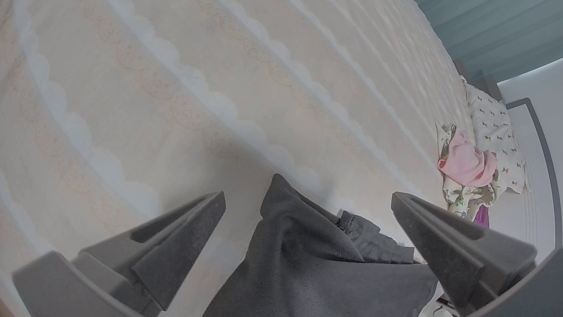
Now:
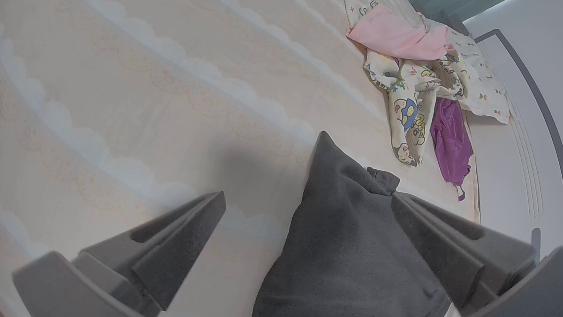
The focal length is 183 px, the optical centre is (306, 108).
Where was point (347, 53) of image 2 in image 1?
[438, 184]
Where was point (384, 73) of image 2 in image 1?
[453, 192]
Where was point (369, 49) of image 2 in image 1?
[448, 176]
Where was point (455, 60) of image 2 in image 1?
[495, 178]
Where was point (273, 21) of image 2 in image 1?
[417, 184]
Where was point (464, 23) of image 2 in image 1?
[499, 85]
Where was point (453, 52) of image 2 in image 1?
[496, 172]
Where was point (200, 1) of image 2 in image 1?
[397, 190]
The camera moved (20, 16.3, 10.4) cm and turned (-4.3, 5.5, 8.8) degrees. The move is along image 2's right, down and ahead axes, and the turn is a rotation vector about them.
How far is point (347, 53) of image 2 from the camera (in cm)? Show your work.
Same point in image 1: (438, 184)
Lens distortion: too large to triangulate
Depth by eye ≈ 23.7 cm
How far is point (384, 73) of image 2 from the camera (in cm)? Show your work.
Same point in image 1: (453, 192)
Lens distortion: too large to triangulate
Depth by eye ≈ 25.1 cm
